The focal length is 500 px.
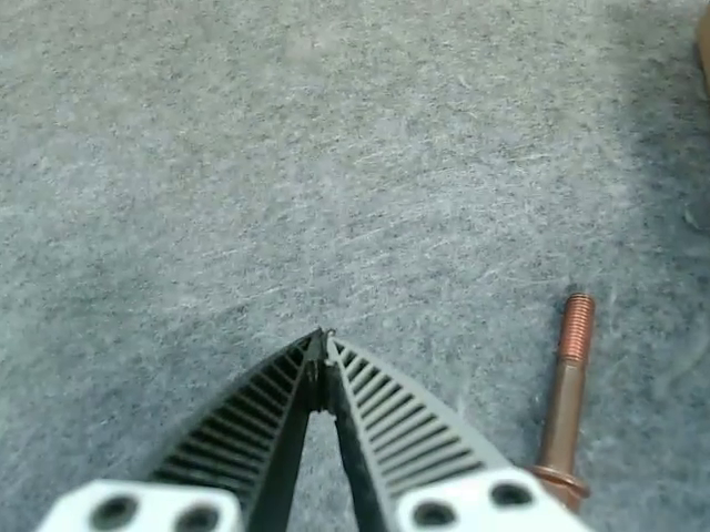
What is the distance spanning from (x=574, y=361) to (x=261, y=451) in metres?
0.12

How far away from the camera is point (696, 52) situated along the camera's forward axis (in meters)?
0.23

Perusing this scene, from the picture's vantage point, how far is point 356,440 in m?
0.09

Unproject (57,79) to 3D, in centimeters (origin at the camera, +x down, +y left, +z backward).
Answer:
(-10.6, 17.0, -28.7)

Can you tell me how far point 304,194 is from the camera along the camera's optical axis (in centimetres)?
22.3

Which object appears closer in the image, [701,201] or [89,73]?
[701,201]

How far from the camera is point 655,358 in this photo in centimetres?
16.9

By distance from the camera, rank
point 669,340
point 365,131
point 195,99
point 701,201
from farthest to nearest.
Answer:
point 195,99 → point 365,131 → point 701,201 → point 669,340

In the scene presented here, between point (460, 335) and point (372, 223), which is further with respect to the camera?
point (372, 223)

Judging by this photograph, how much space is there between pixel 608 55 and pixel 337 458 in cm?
22.1

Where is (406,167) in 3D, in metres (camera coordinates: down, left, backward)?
(-0.043, -0.023, -0.223)

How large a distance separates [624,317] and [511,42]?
15.3cm

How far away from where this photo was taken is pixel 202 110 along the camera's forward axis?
0.848 ft

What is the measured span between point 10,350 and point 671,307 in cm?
25.3

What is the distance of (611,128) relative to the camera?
0.719 feet

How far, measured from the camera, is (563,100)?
0.755 feet

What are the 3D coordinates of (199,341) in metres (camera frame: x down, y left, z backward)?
(0.030, 0.060, -0.194)

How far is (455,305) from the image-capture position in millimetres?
188

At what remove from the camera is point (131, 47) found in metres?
0.29

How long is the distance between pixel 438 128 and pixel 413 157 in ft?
0.07

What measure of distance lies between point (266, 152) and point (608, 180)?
150mm

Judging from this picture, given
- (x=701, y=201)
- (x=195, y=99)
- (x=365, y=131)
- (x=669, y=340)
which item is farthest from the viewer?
(x=195, y=99)

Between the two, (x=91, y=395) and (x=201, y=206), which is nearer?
(x=91, y=395)
